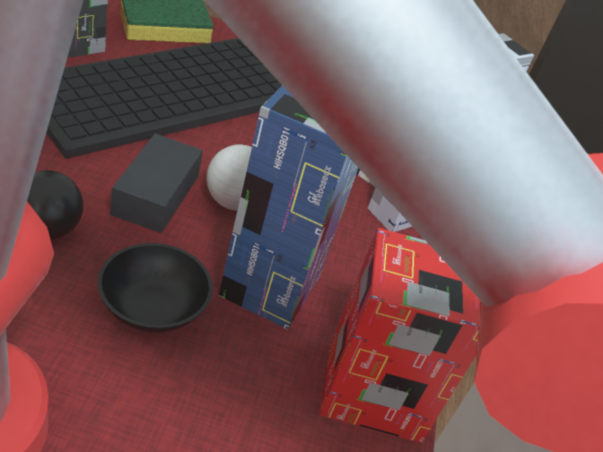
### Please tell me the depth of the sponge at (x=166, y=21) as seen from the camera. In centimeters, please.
85.8 cm.

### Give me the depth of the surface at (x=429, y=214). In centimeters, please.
24.4 cm.

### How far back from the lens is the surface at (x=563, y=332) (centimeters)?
24.8 cm.

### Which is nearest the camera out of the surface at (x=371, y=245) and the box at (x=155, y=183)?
The surface at (x=371, y=245).

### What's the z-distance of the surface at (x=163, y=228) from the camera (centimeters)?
63.2 cm.

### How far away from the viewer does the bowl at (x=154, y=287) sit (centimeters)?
58.0 cm.

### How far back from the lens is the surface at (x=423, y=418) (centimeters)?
51.5 cm.

